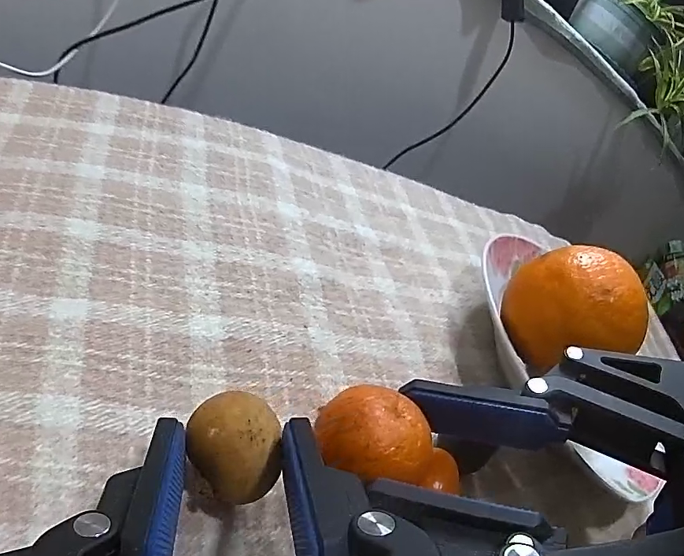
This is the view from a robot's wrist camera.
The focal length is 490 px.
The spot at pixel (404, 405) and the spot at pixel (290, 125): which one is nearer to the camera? The spot at pixel (404, 405).
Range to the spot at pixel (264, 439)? 4.8 in.
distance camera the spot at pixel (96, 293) 5.9 in.
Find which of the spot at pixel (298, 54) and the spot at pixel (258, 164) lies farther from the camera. The spot at pixel (298, 54).
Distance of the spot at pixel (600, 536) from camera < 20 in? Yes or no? Yes.
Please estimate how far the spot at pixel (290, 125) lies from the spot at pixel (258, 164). 9.6 in.
